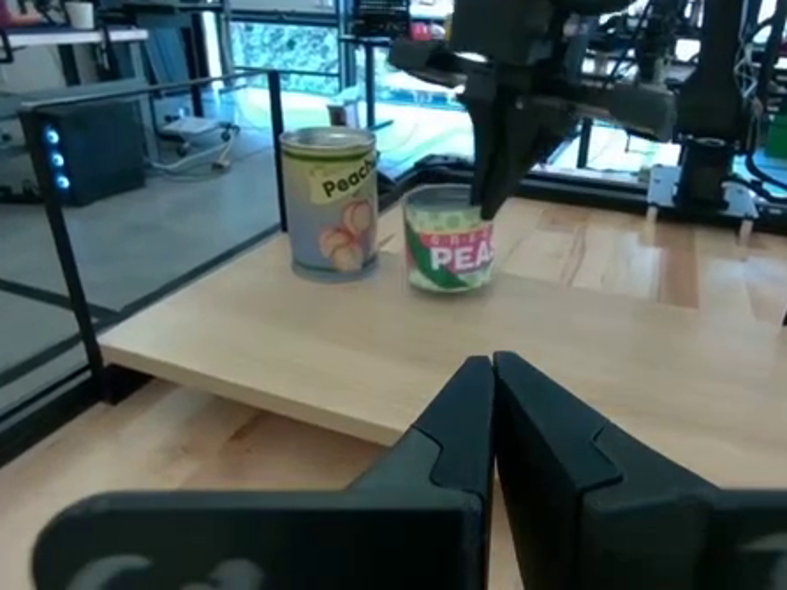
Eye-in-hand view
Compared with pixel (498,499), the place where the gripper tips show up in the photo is higher.
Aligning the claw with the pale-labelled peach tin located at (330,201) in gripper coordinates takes 0.083m left and 0.027m down.
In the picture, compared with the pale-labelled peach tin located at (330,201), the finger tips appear lower.
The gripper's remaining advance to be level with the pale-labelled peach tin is 0.281m.
